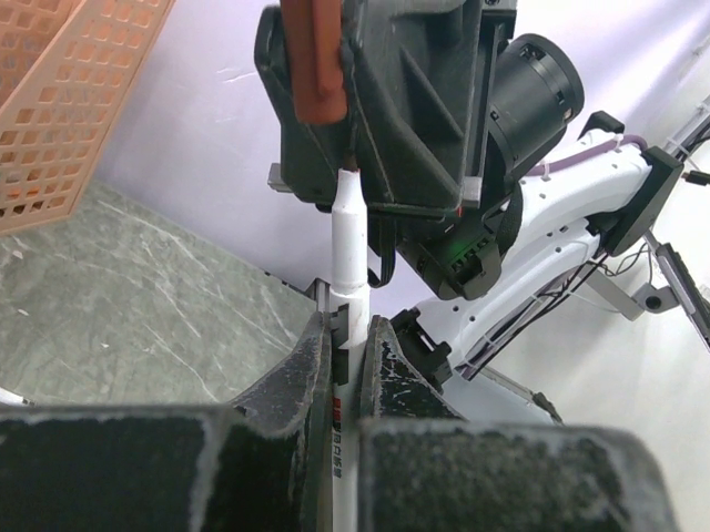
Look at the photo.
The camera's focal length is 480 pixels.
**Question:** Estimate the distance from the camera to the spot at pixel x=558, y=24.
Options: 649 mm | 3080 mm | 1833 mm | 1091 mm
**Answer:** 649 mm

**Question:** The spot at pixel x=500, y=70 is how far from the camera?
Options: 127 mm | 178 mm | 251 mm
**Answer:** 251 mm

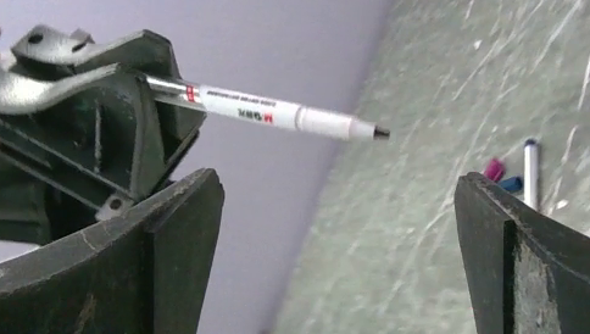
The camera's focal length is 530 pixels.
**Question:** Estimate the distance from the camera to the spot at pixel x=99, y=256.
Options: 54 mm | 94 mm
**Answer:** 94 mm

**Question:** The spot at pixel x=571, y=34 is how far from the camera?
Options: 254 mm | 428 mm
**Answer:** 428 mm

